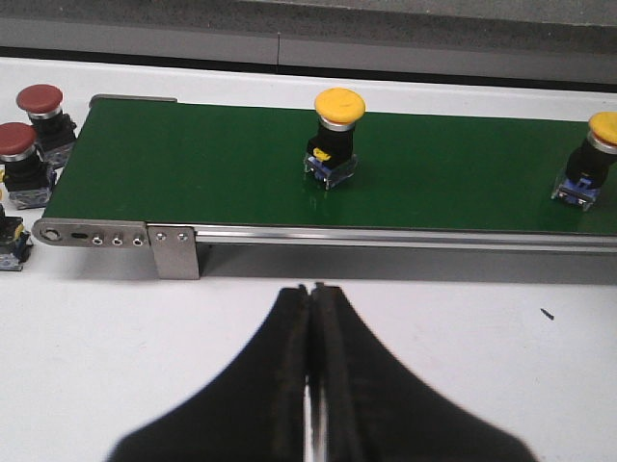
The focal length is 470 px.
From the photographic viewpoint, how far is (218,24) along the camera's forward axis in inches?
22.33

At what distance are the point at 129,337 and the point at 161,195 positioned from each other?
11.0 centimetres

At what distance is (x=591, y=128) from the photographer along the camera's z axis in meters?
0.361

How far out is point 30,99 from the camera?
1.386 ft

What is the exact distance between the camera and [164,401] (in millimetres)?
334

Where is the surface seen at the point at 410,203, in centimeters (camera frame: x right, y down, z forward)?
(8.2, -0.5, 38.6)

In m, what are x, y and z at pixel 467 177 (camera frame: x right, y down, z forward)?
(0.138, -0.028, 0.414)

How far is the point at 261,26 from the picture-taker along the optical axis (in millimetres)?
570

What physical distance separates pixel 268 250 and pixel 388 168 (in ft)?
0.425

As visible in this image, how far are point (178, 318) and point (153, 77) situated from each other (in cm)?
33.8

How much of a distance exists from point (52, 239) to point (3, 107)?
264mm

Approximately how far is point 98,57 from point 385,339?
0.493 meters

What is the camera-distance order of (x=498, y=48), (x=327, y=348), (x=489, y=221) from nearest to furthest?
(x=327, y=348) < (x=489, y=221) < (x=498, y=48)

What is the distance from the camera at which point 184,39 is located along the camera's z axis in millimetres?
586

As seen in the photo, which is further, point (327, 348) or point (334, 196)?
point (334, 196)

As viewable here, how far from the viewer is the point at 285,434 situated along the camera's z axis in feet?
0.200

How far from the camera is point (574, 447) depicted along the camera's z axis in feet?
1.113

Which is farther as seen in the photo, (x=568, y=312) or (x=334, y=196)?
(x=568, y=312)

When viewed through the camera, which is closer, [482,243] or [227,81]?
[482,243]

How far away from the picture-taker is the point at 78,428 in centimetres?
31.7

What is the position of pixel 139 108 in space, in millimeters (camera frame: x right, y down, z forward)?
(-157, -94, 438)

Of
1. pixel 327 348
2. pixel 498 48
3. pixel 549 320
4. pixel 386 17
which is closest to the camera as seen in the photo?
pixel 327 348

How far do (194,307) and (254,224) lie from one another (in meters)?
0.089
